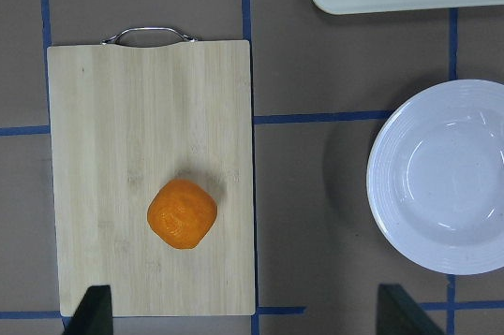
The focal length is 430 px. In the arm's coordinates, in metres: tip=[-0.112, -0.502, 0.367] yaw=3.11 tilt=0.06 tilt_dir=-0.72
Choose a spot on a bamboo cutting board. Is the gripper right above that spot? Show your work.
Bamboo cutting board: pixel (144, 117)
Going straight down, the gripper lands at: (230, 166)
Offset right in the image ≈ -0.103 m
Offset up in the image ≈ 0.060 m
Image right, in the arm's axes = (cos(yaw), sin(yaw)) = (cos(3.11), sin(3.11)) = (-1.000, 0.032)
Image up, in the arm's axes = (-sin(yaw), cos(yaw)) = (-0.032, -1.000)
Move = offset right · image right + offset up · image up = -0.103 · (-1.000, 0.032) + 0.060 · (-0.032, -1.000) = (0.101, -0.063) m
New position = tip + move = (-0.112, -0.502) + (0.101, -0.063) = (-0.011, -0.565) m
Distance to move = √(0.101² + (-0.063)²) = 0.119 m
Lined up (within 0.02 m)? 0.119 ≥ 0.02, so no
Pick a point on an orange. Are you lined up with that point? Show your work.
Orange: pixel (182, 212)
Going straight down, the gripper lands at: (230, 166)
Offset right in the image ≈ -0.052 m
Offset up in the image ≈ -0.042 m
Image right, in the arm's axes = (cos(yaw), sin(yaw)) = (cos(3.11), sin(3.11)) = (-1.000, 0.032)
Image up, in the arm's axes = (-sin(yaw), cos(yaw)) = (-0.032, -1.000)
Move = offset right · image right + offset up · image up = -0.052 · (-1.000, 0.032) + (-0.042) · (-0.032, -1.000) = (0.053, 0.040) m
New position = tip + move = (-0.112, -0.502) + (0.053, 0.040) = (-0.059, -0.462) m
Distance to move = √(0.053² + 0.040²) = 0.066 m
Lined up (within 0.02 m)? 0.066 ≥ 0.02, so no
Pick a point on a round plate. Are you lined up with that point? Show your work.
Round plate: pixel (436, 161)
Going straight down, the gripper lands at: (230, 166)
Offset right in the image ≈ 0.245 m
Offset up in the image ≈ 0.005 m
Image right, in the arm's axes = (cos(yaw), sin(yaw)) = (cos(3.11), sin(3.11)) = (-1.000, 0.032)
Image up, in the arm's axes = (-sin(yaw), cos(yaw)) = (-0.032, -1.000)
Move = offset right · image right + offset up · image up = 0.245 · (-1.000, 0.032) + 0.005 · (-0.032, -1.000) = (-0.245, 0.003) m
New position = tip + move = (-0.112, -0.502) + (-0.245, 0.003) = (-0.357, -0.499) m
Distance to move = √((-0.245)² + 0.003²) = 0.245 m
Lined up (within 0.02 m)? 0.245 ≥ 0.02, so no
